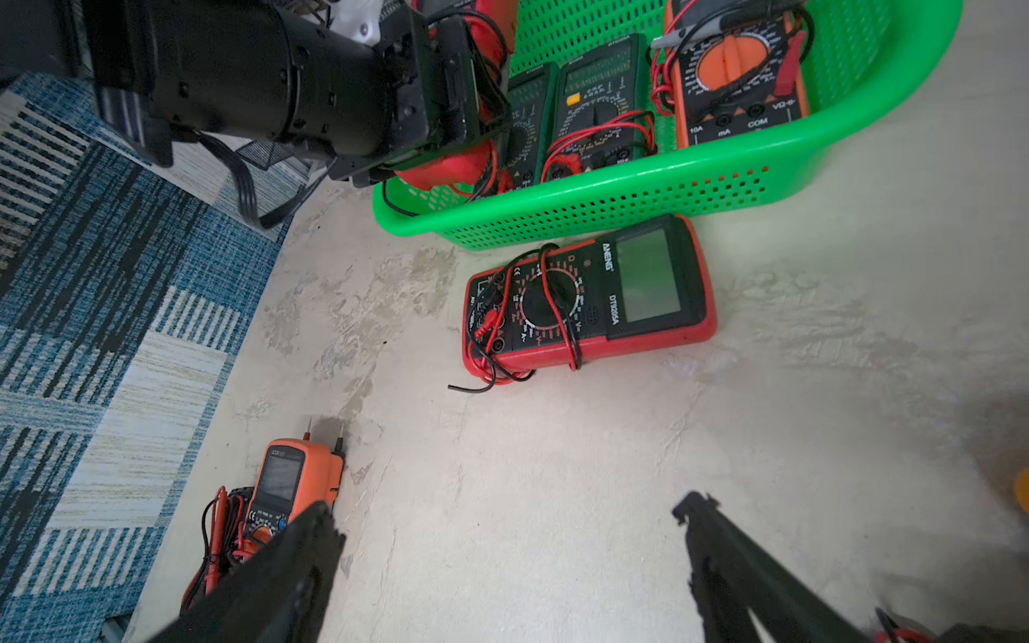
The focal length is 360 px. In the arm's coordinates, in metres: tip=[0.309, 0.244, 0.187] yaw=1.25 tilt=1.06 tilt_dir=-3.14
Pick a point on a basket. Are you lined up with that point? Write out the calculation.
Basket: at (612, 193)
Spot straight below the gripper: (644, 533)
Gap right in the picture ≈ 0.028 m (measured in the arm's xy plane; from this camera angle, the point appears left of the landing spot)
Gap up in the picture ≈ 0.173 m
Picture right, in the arm's axes = (cos(yaw), sin(yaw)) = (cos(1.25), sin(1.25)) = (0.315, 0.949)
Picture up, in the arm's axes = (-sin(yaw), cos(yaw)) = (-0.949, 0.315)
Move = gap right × picture right + gap up × picture up = 0.028 × (0.315, 0.949) + 0.173 × (-0.949, 0.315) = (-0.155, 0.081) m
New position = tip + move = (0.309, 0.244) + (-0.155, 0.081) = (0.154, 0.325) m
Distance to move = √((-0.155)² + 0.081²) = 0.175 m
Lined up (within 0.02 m)? 0.175 ≥ 0.02, so no
